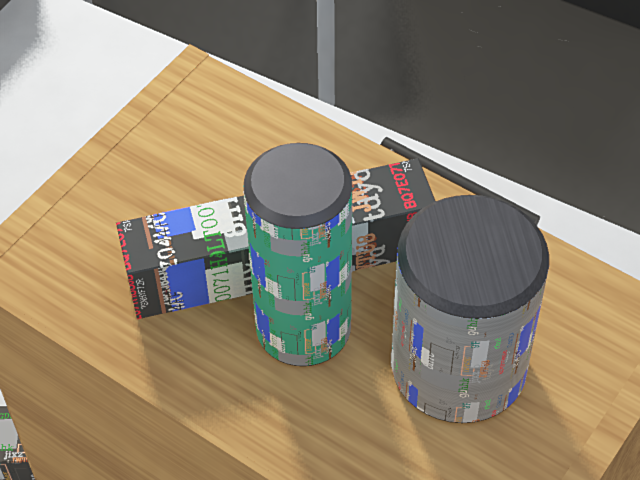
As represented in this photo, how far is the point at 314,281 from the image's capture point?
0.70m

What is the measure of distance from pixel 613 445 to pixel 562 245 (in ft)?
0.43

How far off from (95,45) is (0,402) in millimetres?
393

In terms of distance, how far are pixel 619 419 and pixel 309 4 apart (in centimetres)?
190.1

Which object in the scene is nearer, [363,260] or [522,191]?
[363,260]

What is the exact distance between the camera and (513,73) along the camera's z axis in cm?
245.0

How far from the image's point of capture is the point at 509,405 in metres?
0.74

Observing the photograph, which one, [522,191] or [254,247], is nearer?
[254,247]

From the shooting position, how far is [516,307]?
0.66 meters

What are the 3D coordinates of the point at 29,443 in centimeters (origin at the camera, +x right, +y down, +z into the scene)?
(-19.9, 13.9, 95.1)

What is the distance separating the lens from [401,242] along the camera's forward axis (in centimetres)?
68.1

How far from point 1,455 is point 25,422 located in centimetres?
12.3

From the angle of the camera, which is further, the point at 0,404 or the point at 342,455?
the point at 0,404

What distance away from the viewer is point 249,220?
67.9 cm

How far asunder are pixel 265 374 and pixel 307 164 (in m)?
0.14

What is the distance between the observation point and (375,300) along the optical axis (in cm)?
79.0

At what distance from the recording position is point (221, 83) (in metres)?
0.89

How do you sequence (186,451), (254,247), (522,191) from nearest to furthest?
1. (254,247)
2. (186,451)
3. (522,191)

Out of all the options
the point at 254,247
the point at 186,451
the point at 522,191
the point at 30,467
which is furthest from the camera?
the point at 522,191

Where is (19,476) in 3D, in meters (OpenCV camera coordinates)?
(-0.226, 0.178, 1.046)

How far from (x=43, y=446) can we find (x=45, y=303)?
0.587 feet

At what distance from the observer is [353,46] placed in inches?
98.20

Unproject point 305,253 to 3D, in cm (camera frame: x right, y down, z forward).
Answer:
(-0.7, 0.7, 67.6)
